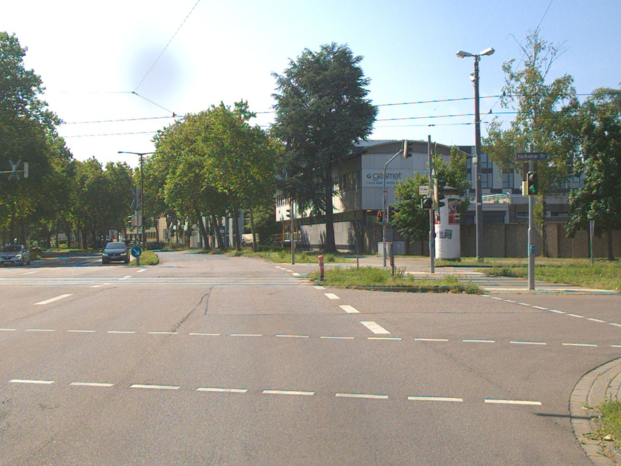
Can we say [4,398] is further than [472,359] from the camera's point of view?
No

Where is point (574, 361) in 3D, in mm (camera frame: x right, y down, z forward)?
(3252, 1501, 9343)

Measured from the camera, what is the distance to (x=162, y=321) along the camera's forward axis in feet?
44.1

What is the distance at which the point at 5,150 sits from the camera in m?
56.0

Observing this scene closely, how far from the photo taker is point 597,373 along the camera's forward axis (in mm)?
8618

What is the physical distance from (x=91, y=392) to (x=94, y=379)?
0.66 m

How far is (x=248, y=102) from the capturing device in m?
63.2

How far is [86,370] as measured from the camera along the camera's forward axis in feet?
27.8

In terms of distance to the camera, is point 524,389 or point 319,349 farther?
point 319,349

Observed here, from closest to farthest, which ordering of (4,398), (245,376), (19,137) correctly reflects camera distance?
(4,398) < (245,376) < (19,137)

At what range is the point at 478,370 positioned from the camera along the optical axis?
8.64 metres

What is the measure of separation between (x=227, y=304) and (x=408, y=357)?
7985 mm

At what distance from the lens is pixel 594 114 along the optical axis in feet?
153

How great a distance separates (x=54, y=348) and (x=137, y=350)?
1212mm

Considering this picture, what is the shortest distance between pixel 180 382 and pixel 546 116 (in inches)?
1757

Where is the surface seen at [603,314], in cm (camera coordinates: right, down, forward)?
(560, 148, 1456)

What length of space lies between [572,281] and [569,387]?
1632cm

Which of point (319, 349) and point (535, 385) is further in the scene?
point (319, 349)

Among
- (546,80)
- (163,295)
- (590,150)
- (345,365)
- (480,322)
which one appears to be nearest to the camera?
(345,365)

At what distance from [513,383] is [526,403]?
97 cm

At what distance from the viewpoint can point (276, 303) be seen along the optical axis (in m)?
16.7

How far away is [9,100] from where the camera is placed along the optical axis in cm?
6387

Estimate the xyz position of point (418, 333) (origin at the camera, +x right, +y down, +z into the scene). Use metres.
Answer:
(1.68, 1.49, 11.69)
